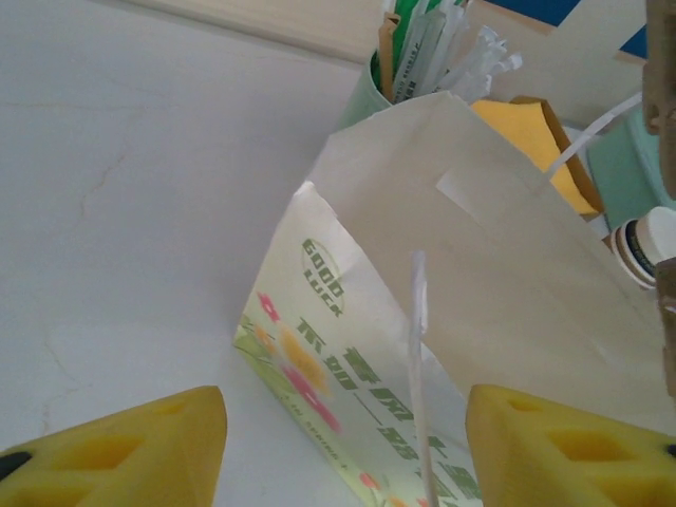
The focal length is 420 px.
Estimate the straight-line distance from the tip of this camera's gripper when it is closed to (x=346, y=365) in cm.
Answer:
11.7

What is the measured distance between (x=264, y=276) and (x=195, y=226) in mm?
218

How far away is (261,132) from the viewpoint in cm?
50.2

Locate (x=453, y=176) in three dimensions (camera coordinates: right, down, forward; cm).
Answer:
(6.7, -4.4, 24.2)

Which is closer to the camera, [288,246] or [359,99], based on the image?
[288,246]

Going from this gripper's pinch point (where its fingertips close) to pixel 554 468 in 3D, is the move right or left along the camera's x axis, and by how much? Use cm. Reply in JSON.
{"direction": "right", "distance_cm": 2.9}

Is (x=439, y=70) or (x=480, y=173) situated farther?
(x=439, y=70)

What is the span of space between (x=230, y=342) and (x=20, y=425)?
164 millimetres

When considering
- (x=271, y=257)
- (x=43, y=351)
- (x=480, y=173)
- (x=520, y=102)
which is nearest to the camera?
(x=271, y=257)

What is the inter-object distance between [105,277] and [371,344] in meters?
0.30

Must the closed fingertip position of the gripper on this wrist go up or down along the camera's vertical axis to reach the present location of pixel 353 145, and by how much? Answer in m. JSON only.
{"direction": "up", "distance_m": 0.086}

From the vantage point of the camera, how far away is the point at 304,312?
0.700ft

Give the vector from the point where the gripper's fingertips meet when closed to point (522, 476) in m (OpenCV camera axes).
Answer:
(0.029, 0.002, -0.026)

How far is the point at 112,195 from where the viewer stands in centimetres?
40.7

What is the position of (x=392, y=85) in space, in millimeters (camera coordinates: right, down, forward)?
(51, -159, 392)

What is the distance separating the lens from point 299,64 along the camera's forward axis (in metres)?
0.58

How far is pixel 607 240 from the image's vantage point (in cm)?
50.5

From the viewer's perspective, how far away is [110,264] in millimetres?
377

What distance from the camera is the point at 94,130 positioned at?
43.1cm

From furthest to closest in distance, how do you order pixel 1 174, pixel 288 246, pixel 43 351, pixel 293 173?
pixel 293 173 > pixel 1 174 > pixel 43 351 > pixel 288 246

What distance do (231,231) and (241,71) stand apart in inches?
9.39

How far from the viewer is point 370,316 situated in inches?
6.58

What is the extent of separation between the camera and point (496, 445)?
7.8cm

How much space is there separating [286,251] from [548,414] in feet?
0.46

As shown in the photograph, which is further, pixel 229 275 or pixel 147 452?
pixel 229 275

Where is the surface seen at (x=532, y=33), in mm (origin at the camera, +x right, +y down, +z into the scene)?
(293, -331, 620)

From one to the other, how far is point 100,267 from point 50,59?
0.26 m
